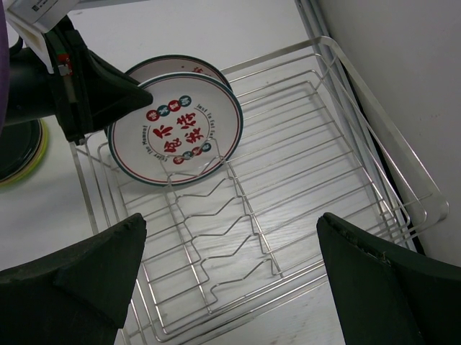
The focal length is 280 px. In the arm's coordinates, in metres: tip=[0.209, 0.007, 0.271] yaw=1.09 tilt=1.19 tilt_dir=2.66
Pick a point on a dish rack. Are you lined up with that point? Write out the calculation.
Dish rack: at (233, 249)
Spot straight below the gripper: (231, 257)
Error right in the picture ≈ 0.003 m
Error up in the picture ≈ 0.010 m
Picture right, in the arm's axes = (cos(yaw), sin(yaw)) = (cos(1.09), sin(1.09)) = (0.462, 0.887)
Picture up, in the arm's axes = (-sin(yaw), cos(yaw)) = (-0.887, 0.462)
Move = error right * picture right + error up * picture up = 0.003 * (0.462, 0.887) + 0.010 * (-0.887, 0.462) = (-0.007, 0.007) m
New position = tip + move = (0.209, 0.007) + (-0.007, 0.007) = (0.202, 0.014) m
Length of the move = sqrt((-0.007)^2 + 0.007^2) = 0.010 m
Lined up (within 0.02 m)? 0.010 < 0.02, so yes
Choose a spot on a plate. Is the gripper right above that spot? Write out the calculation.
Plate: at (175, 140)
Spot straight below the gripper: (231, 257)
Error right in the picture ≈ -0.076 m
Error up in the picture ≈ 0.151 m
Picture right, in the arm's axes = (cos(yaw), sin(yaw)) = (cos(1.09), sin(1.09)) = (0.462, 0.887)
Picture up, in the arm's axes = (-sin(yaw), cos(yaw)) = (-0.887, 0.462)
Move = error right * picture right + error up * picture up = -0.076 * (0.462, 0.887) + 0.151 * (-0.887, 0.462) = (-0.169, 0.002) m
New position = tip + move = (0.209, 0.007) + (-0.169, 0.002) = (0.040, 0.009) m
Length of the move = sqrt((-0.169)^2 + 0.002^2) = 0.169 m
Lined up (within 0.02 m)? 0.169 >= 0.02, so no
